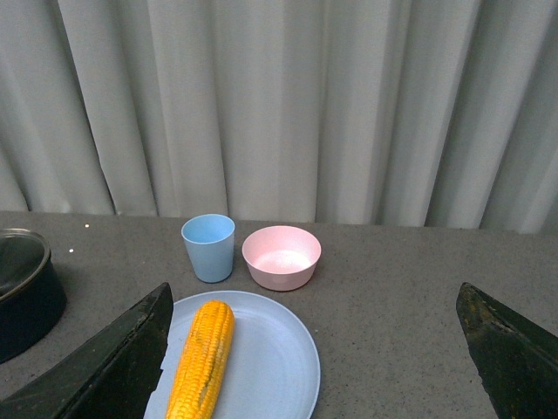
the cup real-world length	105 mm
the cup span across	67 mm
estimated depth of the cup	485 mm
